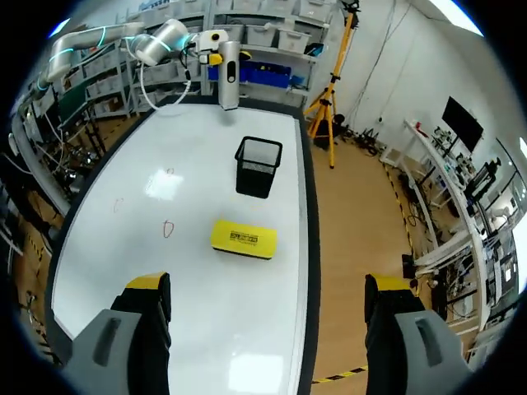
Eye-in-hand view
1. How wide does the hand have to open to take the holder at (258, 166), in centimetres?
Just about 6.9 cm.
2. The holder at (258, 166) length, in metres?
I'd put the holder at (258, 166) at 0.119 m.
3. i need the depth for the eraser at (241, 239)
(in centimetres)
Around 27.9 cm.
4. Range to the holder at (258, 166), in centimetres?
Approximately 29.6 cm.
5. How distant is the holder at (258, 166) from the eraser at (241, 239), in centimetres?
About 12.7 cm, straight-line.
